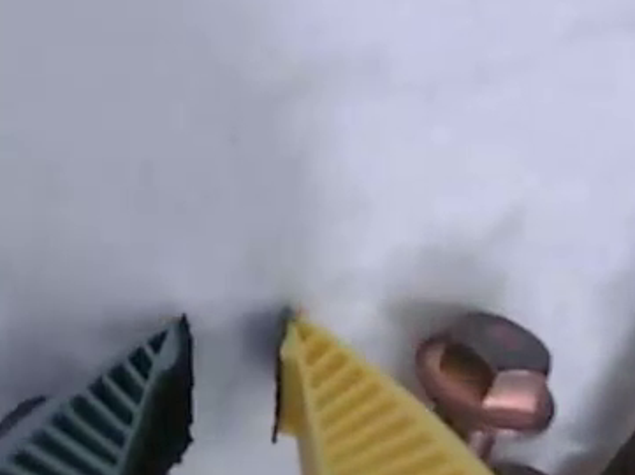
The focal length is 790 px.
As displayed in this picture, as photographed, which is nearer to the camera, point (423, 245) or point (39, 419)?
point (39, 419)

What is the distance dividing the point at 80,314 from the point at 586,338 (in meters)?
0.087

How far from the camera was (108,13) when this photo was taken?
0.111m

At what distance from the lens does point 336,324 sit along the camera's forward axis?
136 millimetres

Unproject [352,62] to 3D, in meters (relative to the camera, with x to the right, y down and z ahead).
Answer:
(0.005, -0.026, 0.119)

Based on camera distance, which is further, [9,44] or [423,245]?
[423,245]

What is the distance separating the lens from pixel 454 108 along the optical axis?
0.124m

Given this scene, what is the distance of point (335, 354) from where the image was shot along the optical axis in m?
0.117

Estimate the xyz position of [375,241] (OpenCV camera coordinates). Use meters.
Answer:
(0.009, 0.001, 0.131)

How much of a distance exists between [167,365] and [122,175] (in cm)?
3.0

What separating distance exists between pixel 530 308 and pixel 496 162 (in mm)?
28

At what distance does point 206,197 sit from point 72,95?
0.026 metres

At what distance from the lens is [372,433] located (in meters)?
0.103

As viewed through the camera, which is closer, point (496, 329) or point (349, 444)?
point (349, 444)

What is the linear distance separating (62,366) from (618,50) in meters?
0.102

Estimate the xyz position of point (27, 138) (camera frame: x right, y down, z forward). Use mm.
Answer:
(-43, -15, 116)

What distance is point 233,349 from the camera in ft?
0.443

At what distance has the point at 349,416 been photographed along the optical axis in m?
0.106

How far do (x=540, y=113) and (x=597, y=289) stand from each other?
0.034 m

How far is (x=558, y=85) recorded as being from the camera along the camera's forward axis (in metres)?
0.126

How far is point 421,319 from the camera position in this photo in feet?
0.453
